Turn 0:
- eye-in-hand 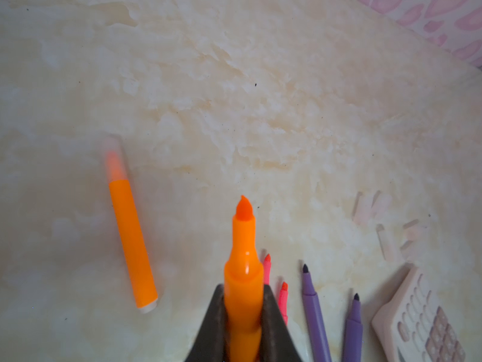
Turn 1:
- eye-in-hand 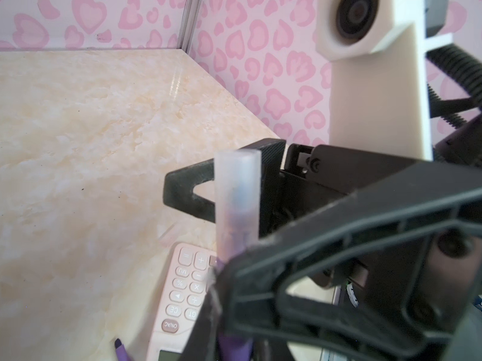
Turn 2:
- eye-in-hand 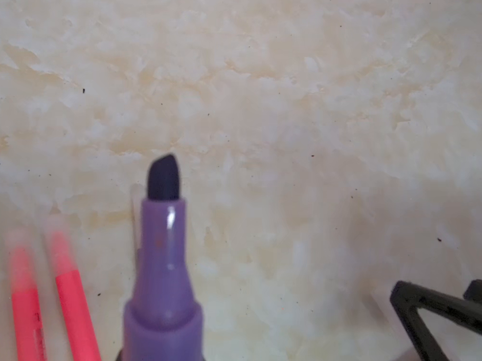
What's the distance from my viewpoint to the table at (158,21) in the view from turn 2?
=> 28.2 centimetres
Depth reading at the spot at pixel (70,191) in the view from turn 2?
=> 20.3 centimetres
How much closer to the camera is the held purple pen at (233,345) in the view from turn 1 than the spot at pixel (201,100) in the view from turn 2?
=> 21.5 centimetres
